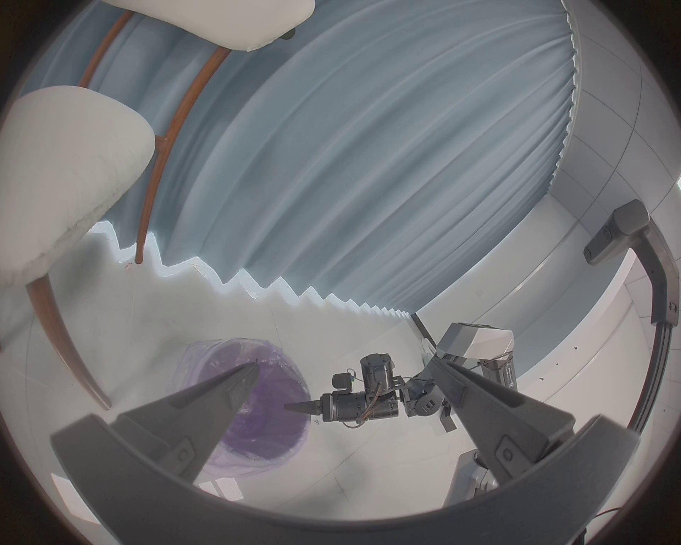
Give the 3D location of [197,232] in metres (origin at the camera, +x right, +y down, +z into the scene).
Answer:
(-0.452, -0.127, 0.479)

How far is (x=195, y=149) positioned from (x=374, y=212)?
0.634 meters

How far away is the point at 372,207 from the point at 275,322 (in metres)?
0.615

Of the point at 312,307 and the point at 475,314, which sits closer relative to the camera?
the point at 312,307

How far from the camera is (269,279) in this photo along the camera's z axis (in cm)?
72.2

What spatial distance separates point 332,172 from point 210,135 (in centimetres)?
37.1

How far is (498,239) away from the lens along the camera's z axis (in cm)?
188.6

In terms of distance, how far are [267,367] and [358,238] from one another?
0.587m

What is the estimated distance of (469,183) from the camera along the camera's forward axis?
2.607ft

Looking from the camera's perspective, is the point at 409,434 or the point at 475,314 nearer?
the point at 409,434

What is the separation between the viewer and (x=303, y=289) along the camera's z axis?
0.884 meters

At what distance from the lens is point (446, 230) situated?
106.5 centimetres

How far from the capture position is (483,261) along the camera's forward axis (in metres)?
2.121

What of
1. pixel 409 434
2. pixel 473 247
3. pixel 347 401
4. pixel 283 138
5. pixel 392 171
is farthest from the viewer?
pixel 473 247

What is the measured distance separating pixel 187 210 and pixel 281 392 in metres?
0.501

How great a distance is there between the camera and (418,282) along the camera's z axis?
5.142 feet

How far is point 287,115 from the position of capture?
15.08 inches

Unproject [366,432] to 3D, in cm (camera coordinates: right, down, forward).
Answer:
(10.8, 67.7, 61.6)

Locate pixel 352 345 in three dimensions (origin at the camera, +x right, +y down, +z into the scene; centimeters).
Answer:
(6.8, 41.7, 101.0)

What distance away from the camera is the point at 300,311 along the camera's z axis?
886 mm

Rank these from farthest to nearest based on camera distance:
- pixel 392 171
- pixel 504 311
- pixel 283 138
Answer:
pixel 504 311 → pixel 392 171 → pixel 283 138

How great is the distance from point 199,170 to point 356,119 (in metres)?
0.400

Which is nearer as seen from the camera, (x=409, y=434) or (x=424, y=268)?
(x=409, y=434)
